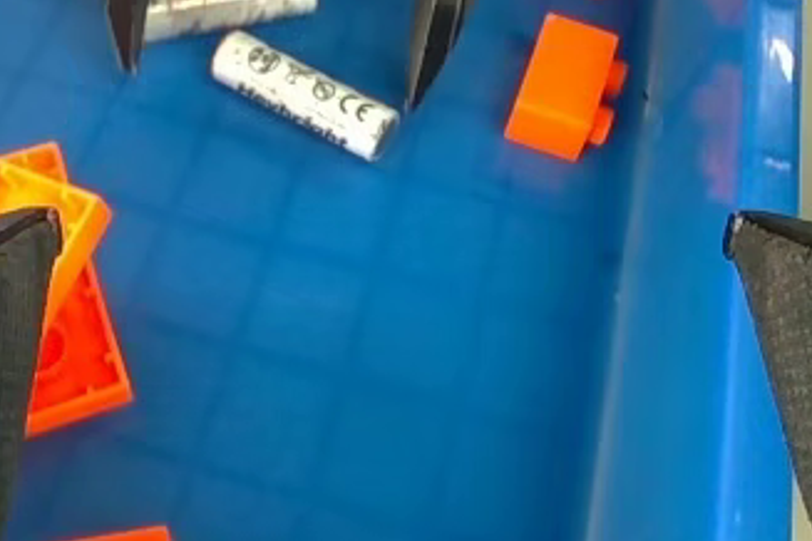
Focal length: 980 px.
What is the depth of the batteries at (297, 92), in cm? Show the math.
Actual span ≈ 4.7 cm
Edge pixels: (216, 50), (385, 138)
Apparent span = √((385 - 216)² + (138 - 50)²) = 191 px
Depth = focal length × actual span / apparent span = 980 × 4.7 / 191 = 24.1 cm
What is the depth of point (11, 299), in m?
0.087
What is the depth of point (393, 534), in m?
0.189
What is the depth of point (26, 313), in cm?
9.0
